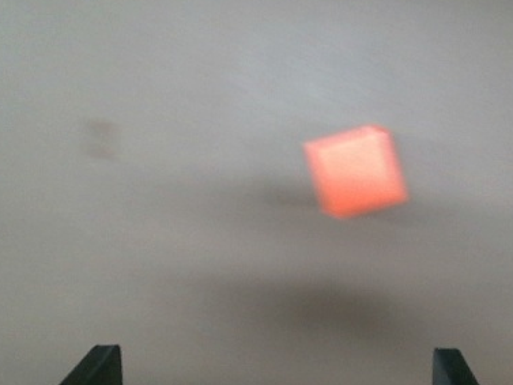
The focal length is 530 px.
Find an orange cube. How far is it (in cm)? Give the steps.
Location: (354, 166)
Endpoints: (345, 132), (366, 211)
Apparent size = √((366 - 345)² + (211 - 132)²) = 82 px
Physical size ≈ 5.3 cm
Depth = focal length × physical size / apparent size = 530 × 5.3 / 82 = 34.3 cm
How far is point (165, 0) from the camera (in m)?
0.38
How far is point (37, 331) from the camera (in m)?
0.41
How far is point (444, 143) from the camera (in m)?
0.38
